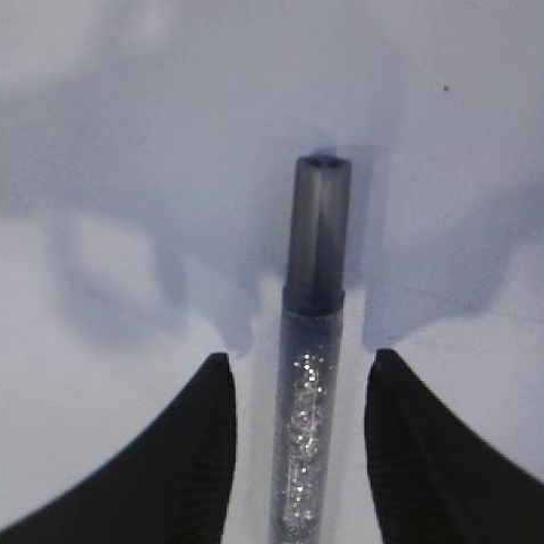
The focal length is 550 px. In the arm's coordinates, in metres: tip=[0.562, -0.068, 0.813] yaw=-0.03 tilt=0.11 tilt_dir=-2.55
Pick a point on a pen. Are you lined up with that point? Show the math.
Pen: pixel (312, 387)
Going straight down, the gripper lands at: (298, 350)
Offset right in the picture ≈ 0.003 m
Offset up in the picture ≈ -0.010 m
Picture right, in the arm's axes = (cos(yaw), sin(yaw)) = (cos(-0.03), sin(-0.03)) = (1.000, -0.030)
Picture up, in the arm's axes = (-sin(yaw), cos(yaw)) = (0.030, 1.000)
Move = offset right × picture right + offset up × picture up = 0.003 × (1.000, -0.030) + (-0.010) × (0.030, 1.000) = (0.003, -0.010) m
New position = tip + move = (0.562, -0.068) + (0.003, -0.010) = (0.565, -0.078) m
Distance to move = √(0.003² + (-0.010)²) = 0.010 m
Lined up (within 0.02 m)? 0.010 < 0.02, so yes
